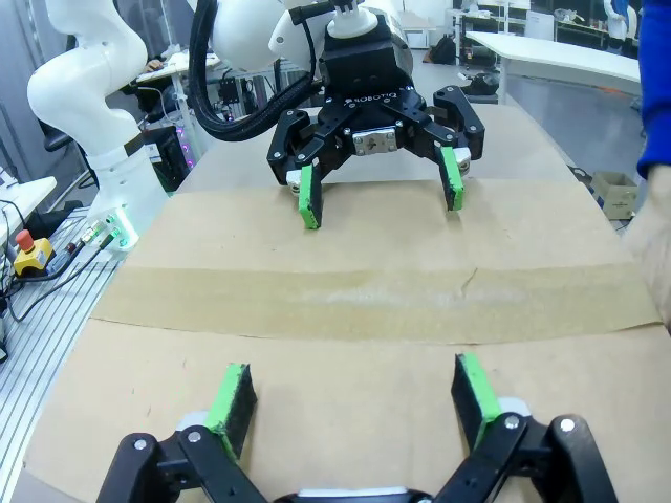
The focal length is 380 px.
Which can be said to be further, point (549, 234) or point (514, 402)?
point (549, 234)

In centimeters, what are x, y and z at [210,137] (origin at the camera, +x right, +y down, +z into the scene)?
(-75.5, -74.2, 210.2)

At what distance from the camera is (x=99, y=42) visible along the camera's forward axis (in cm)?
47.2

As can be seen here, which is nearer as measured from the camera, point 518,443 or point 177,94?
point 518,443

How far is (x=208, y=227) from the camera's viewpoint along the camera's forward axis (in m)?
0.25

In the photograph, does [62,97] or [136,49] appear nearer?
[62,97]

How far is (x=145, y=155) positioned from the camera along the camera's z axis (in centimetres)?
61.1

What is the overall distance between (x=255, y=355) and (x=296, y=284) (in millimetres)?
46

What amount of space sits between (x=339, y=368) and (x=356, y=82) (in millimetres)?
209

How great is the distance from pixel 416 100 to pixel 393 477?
0.809 feet

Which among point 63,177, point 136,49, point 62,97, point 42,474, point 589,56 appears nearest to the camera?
point 42,474

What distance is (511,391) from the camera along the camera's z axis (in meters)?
0.14

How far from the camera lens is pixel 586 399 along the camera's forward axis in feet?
0.41

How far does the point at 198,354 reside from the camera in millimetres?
165

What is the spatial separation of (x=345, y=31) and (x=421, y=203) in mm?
137

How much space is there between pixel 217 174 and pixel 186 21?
4673 mm

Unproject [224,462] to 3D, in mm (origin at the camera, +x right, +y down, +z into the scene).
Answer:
(-30, 55, 90)

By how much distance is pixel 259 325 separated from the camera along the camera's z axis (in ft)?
0.57

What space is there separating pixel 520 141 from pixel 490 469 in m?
0.59

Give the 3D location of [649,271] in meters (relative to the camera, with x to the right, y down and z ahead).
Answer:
(0.198, 0.006, 0.182)

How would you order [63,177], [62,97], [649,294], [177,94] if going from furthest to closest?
[63,177], [177,94], [62,97], [649,294]

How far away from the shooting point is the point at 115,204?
1.989 feet

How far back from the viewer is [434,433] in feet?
0.42
